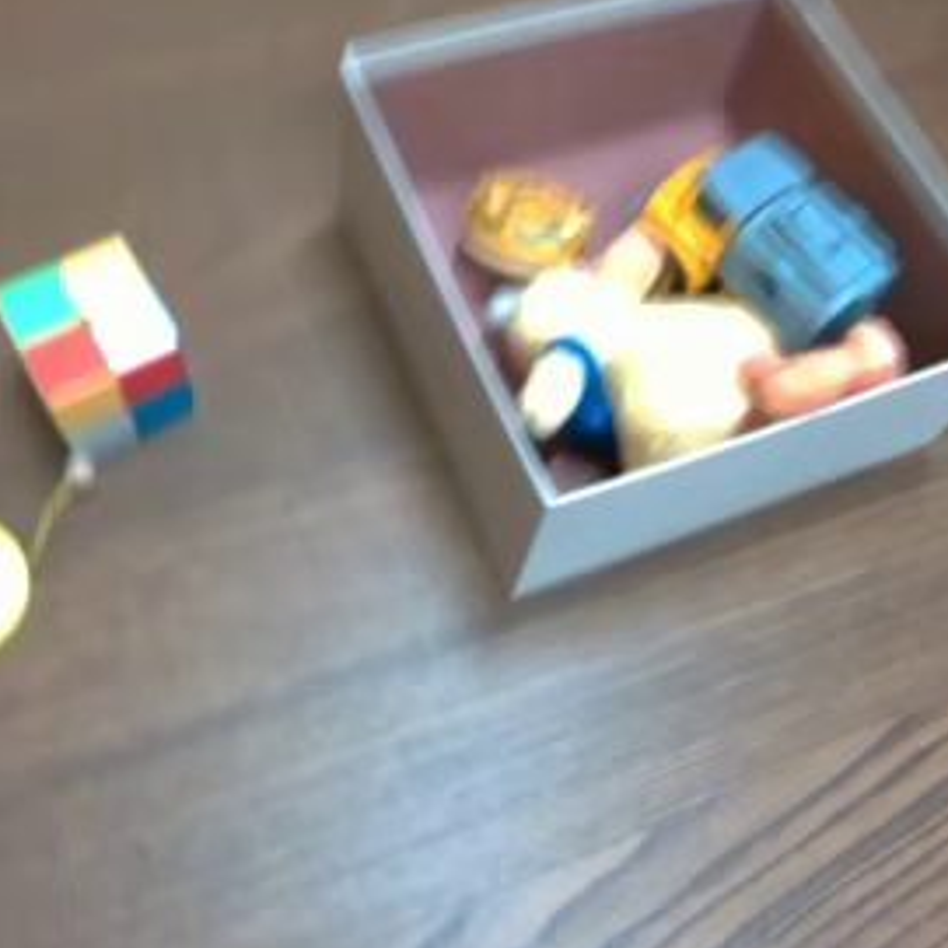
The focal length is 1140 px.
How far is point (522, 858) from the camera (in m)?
0.379
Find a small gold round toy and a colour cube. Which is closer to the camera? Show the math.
Small gold round toy: at (526, 239), depth ≈ 44.6 cm
Colour cube: at (92, 330), depth ≈ 39.4 cm
Compare the depths: 39.4 < 44.6
Closer: colour cube
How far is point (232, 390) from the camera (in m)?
0.446
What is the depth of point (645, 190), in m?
0.512
